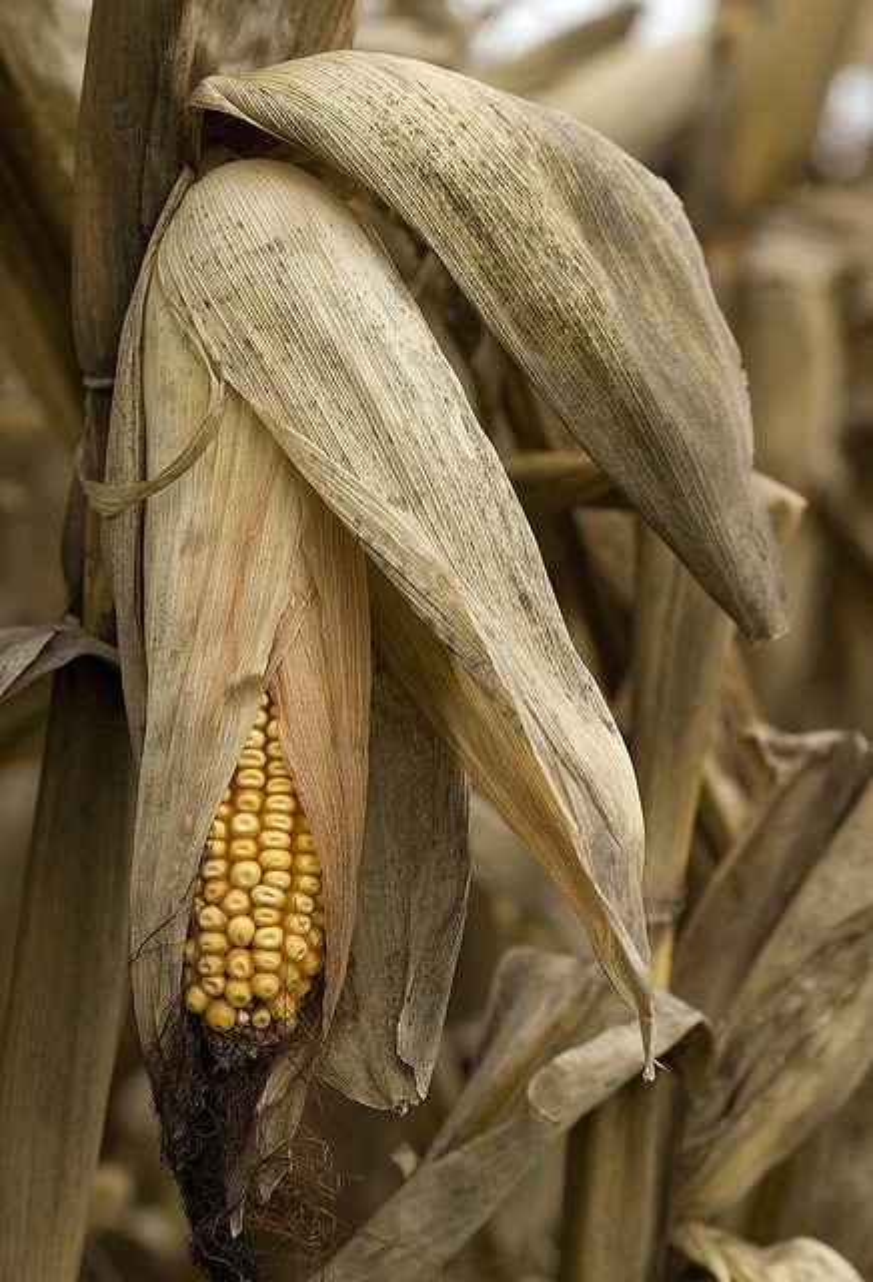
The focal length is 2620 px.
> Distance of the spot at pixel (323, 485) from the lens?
58.0 cm
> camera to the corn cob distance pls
56.9 cm
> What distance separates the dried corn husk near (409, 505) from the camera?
57.9 cm
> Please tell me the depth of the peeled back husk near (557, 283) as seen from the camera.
61.1 cm
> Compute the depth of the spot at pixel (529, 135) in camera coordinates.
61.9 cm
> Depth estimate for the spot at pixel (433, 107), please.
61.3 cm
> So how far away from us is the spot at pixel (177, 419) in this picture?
59.8 cm
